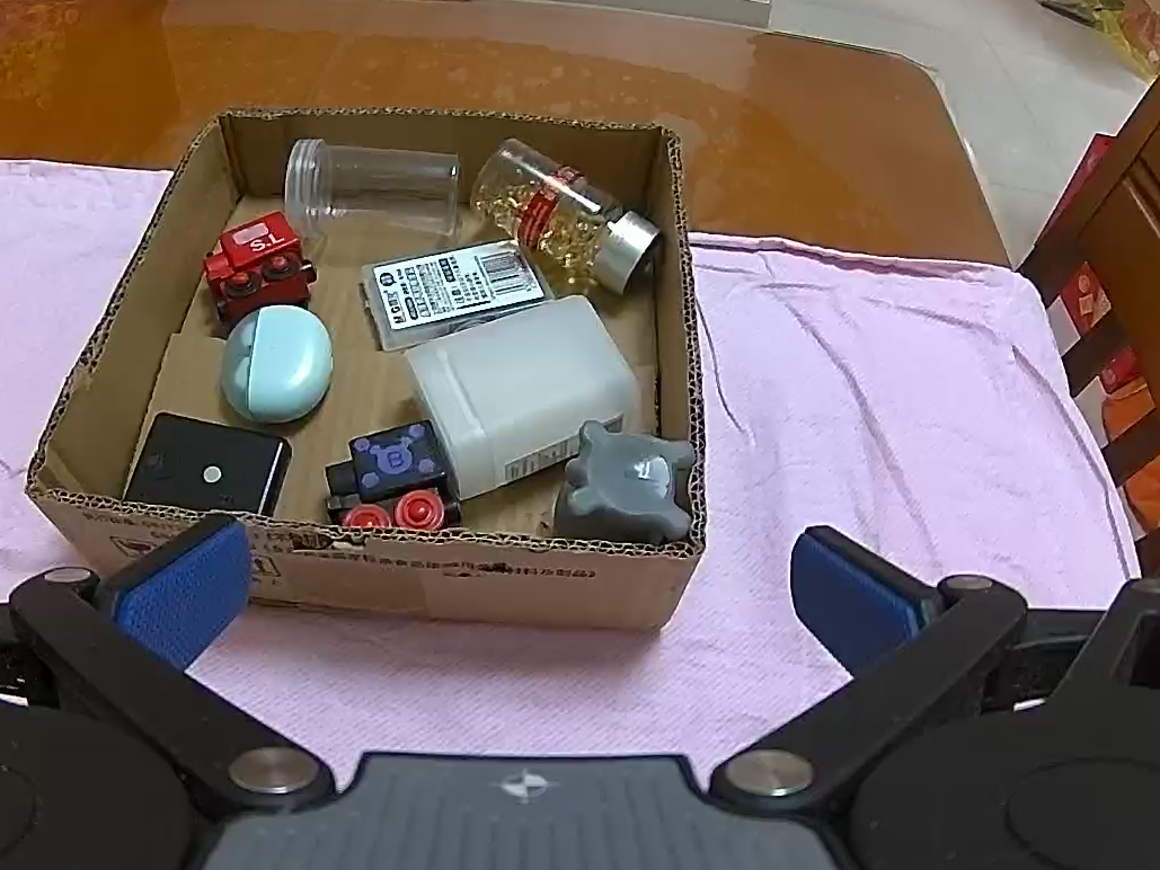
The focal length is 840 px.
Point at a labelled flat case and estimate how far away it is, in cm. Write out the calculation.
Location: (455, 289)
Edge pixels: (368, 311), (534, 270)
Size in the image = √((534 − 368)² + (311 − 270)²) = 171 px
Real size ≈ 8.4 cm
Distance = focal length × real size ÷ size in the image = 840 × 8.4 ÷ 171 = 41.3 cm
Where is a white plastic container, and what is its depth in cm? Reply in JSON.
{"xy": [517, 390], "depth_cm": 33.0}
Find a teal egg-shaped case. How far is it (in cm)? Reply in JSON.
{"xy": [275, 367], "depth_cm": 35.5}
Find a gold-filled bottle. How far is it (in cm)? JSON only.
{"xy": [565, 215], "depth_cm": 39.9}
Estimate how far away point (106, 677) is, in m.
0.066
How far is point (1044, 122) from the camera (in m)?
1.963
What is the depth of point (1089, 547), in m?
0.342
